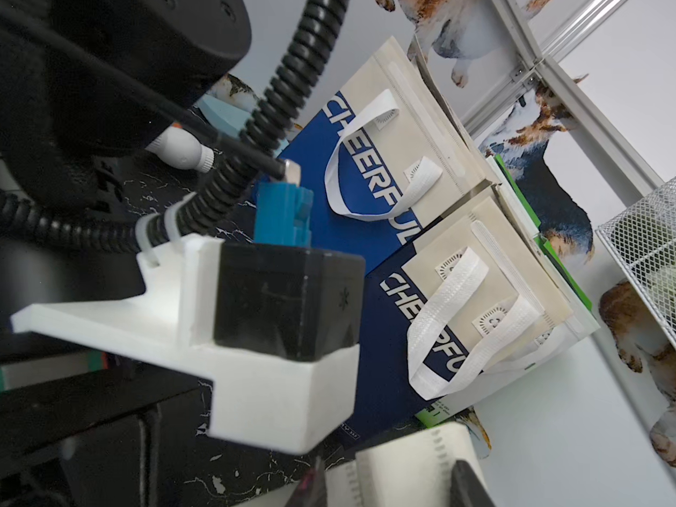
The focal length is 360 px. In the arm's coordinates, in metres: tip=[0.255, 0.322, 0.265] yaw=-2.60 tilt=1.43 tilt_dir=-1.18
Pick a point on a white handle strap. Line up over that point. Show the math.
White handle strap: at (382, 110)
Going straight down, the gripper lands at: (393, 480)
Gap right in the picture ≈ 0.001 m
Gap up in the picture ≈ 0.374 m
Picture right, in the arm's axes = (cos(yaw), sin(yaw)) = (cos(-2.60), sin(-2.60)) = (-0.857, -0.516)
Picture up, in the arm's axes = (-sin(yaw), cos(yaw)) = (0.516, -0.857)
Move = gap right × picture right + gap up × picture up = 0.001 × (-0.857, -0.516) + 0.374 × (0.516, -0.857) = (0.192, -0.321) m
Goal = tip + move = (0.255, 0.322) + (0.192, -0.321) = (0.447, 0.001) m
Length of the move = √(0.192² + (-0.321)²) = 0.374 m
Lined up already (within 0.02 m)? 0.374 ≥ 0.02, so no
